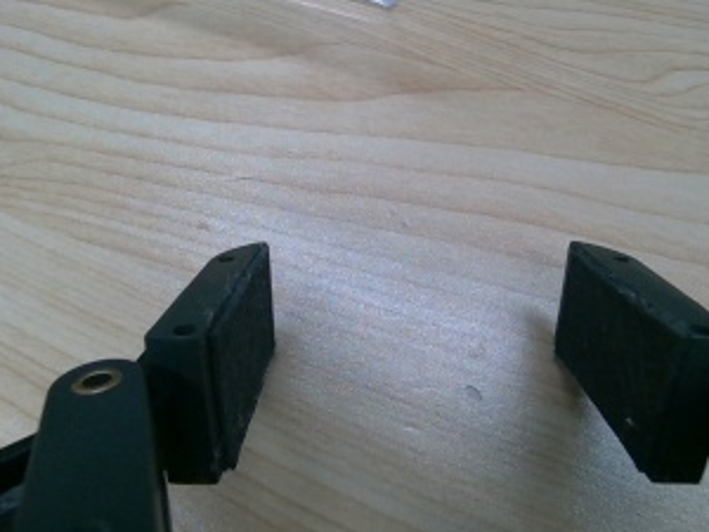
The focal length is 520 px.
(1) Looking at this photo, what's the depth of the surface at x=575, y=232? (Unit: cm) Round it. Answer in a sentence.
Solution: The camera is separated from the surface at x=575, y=232 by 12 centimeters.
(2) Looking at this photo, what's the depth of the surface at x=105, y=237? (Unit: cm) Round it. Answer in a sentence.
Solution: The camera is separated from the surface at x=105, y=237 by 12 centimeters.
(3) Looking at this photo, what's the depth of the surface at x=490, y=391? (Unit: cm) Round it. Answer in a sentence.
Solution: The camera is separated from the surface at x=490, y=391 by 10 centimeters.
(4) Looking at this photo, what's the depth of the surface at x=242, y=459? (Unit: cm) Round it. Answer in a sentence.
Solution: The camera is separated from the surface at x=242, y=459 by 10 centimeters.
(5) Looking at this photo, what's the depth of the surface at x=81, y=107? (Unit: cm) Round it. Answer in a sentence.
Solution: The camera is separated from the surface at x=81, y=107 by 14 centimeters.
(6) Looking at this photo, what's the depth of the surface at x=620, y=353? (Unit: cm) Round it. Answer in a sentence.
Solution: The camera is separated from the surface at x=620, y=353 by 7 centimeters.
